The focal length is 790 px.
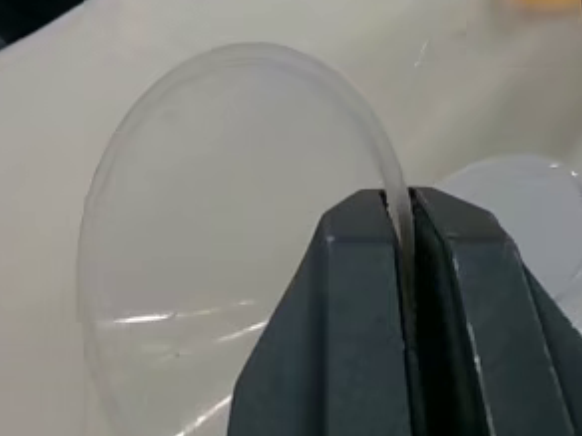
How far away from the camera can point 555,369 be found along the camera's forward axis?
64 mm

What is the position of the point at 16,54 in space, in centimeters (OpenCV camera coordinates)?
(-26.7, -16.1, 77.3)

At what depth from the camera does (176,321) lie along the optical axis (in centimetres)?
14.5

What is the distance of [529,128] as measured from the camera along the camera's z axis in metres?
0.355

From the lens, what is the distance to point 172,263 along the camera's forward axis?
0.146 m

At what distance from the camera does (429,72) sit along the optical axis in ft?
1.372

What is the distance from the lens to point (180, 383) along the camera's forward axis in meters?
0.142

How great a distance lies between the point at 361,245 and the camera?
7.3 centimetres

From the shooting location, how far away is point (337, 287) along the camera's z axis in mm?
69

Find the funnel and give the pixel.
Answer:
[238,233]

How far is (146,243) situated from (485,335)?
0.093 metres

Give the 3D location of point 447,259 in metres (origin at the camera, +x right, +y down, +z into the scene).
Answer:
(0.015, 0.004, 0.074)
